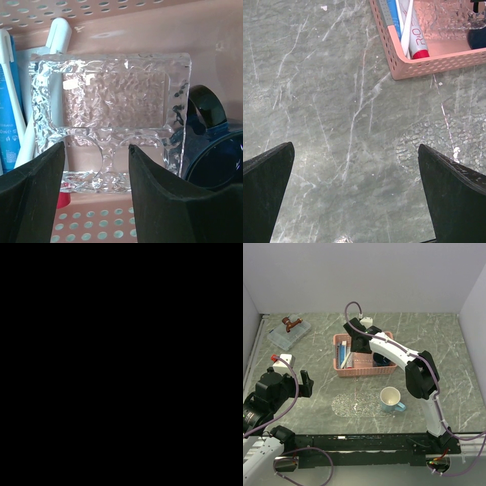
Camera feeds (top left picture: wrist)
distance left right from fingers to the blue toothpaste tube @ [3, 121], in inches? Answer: For the blue toothpaste tube @ [3, 121]: 3.6 inches left.
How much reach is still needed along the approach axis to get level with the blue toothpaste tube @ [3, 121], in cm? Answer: About 5.1 centimetres.
